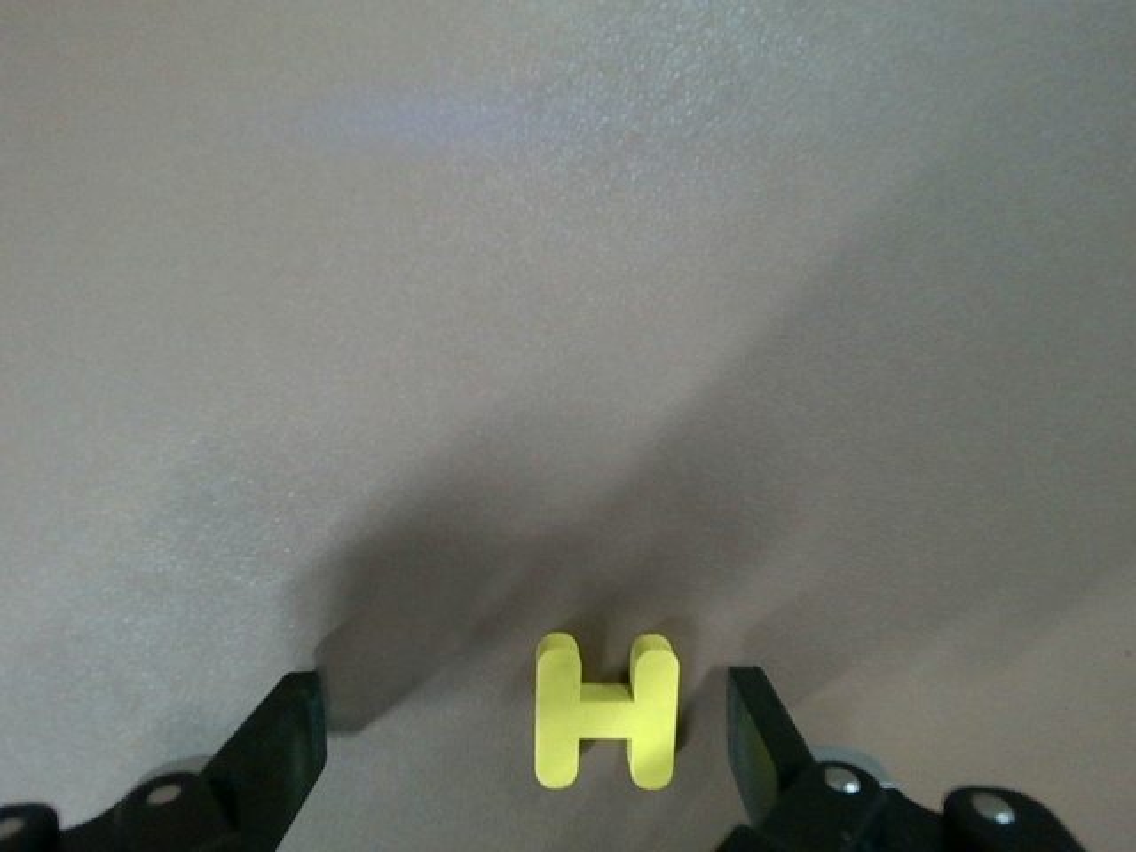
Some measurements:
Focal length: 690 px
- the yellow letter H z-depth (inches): 5.6
